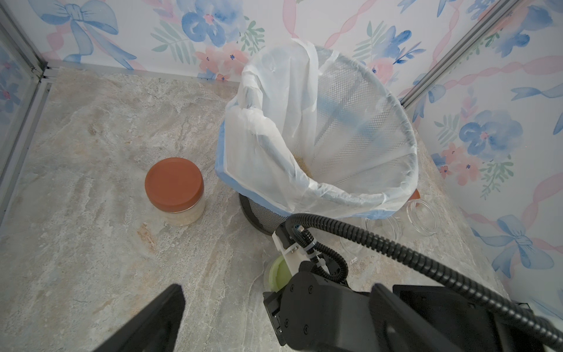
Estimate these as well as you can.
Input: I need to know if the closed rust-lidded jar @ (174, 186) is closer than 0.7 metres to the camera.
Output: yes
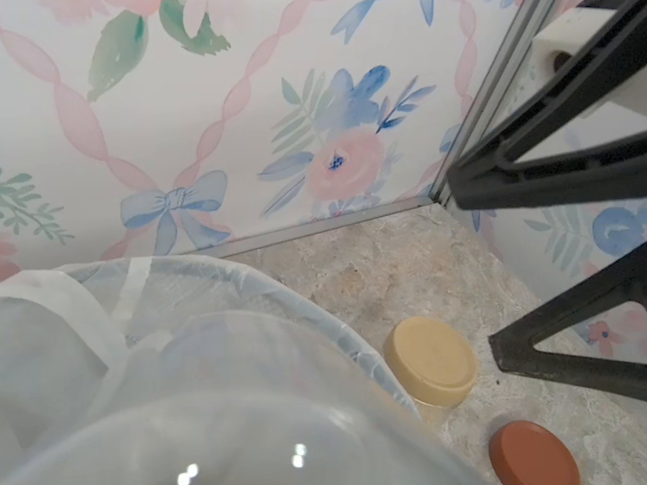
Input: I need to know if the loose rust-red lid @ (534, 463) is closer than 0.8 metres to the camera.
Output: yes
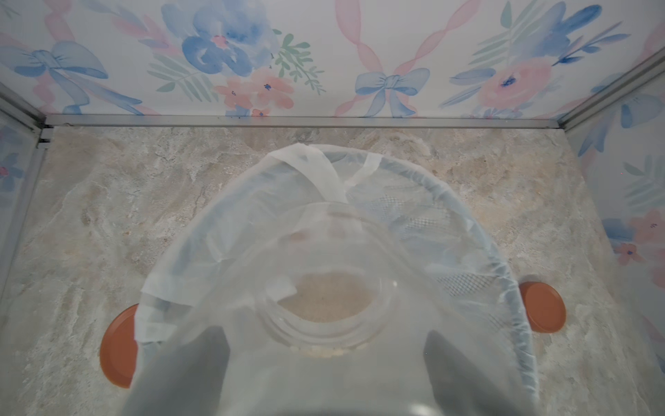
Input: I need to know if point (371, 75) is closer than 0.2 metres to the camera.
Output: no
